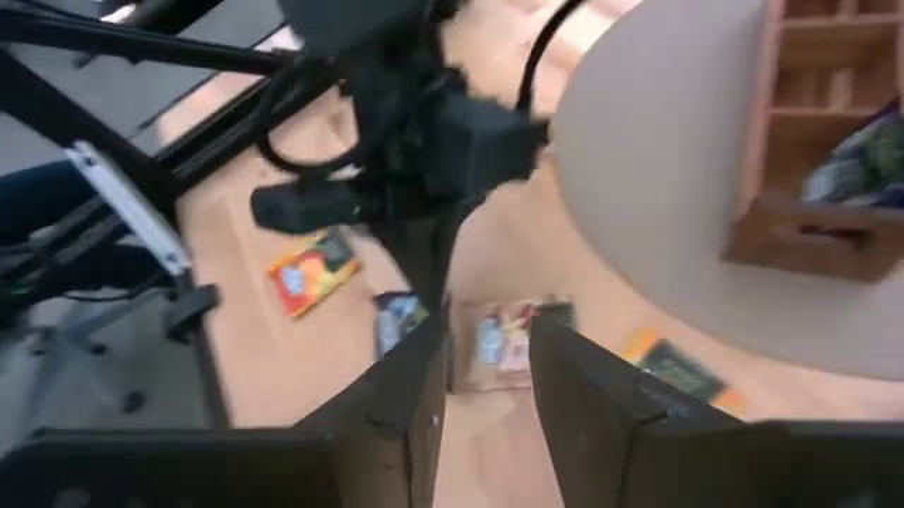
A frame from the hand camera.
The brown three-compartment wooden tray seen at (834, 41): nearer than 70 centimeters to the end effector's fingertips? Yes.
